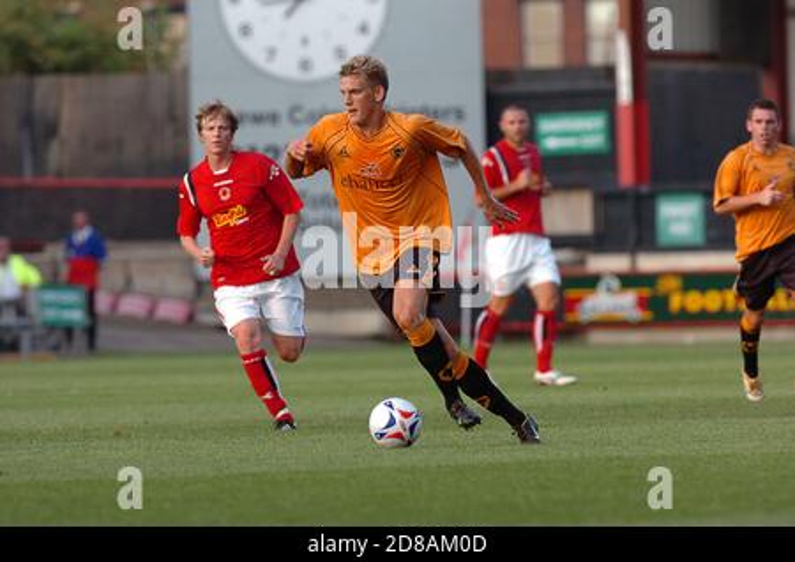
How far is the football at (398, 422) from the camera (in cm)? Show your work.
Endpoints: (368, 421), (422, 421)
Physical size ≈ 31.1 cm
Size in the image = 422 − 368 = 54 px
Focal length ≈ 2150 px
Depth = focal length × physical size ÷ size in the image = 2150 × 31.1 ÷ 54 = 1238.2 cm
